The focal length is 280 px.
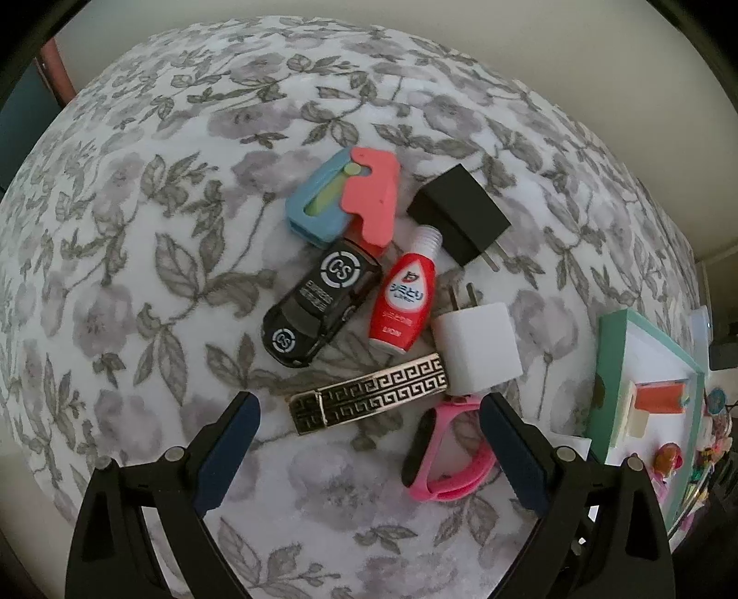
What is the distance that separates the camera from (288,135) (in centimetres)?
16.9

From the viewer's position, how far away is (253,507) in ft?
0.395

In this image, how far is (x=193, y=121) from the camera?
0.158m

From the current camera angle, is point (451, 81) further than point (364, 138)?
Yes

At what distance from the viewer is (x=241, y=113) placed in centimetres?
16.2

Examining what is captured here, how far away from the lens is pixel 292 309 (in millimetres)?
126

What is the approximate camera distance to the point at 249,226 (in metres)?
0.152

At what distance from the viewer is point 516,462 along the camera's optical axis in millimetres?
74

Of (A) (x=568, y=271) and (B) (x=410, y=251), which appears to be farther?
(A) (x=568, y=271)

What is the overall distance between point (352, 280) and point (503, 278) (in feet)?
0.335

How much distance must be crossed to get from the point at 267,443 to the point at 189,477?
0.075 m

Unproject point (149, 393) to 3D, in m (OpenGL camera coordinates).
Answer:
(-0.127, -0.044, -0.124)

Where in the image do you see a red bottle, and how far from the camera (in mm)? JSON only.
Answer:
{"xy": [406, 304], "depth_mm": 134}

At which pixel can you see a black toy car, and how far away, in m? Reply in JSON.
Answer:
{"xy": [321, 311], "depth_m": 0.123}

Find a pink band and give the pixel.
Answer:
(450,454)

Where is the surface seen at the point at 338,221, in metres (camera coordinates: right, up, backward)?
(-0.015, 0.050, -0.142)

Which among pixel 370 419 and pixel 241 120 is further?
pixel 241 120

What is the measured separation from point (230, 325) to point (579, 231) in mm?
270

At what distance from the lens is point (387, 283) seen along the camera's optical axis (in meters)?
0.142

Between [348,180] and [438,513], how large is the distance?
0.198 m

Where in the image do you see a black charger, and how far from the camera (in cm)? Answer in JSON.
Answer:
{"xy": [461, 214], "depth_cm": 14.1}

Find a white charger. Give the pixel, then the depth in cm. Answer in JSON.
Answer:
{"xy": [478, 350], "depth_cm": 12.8}
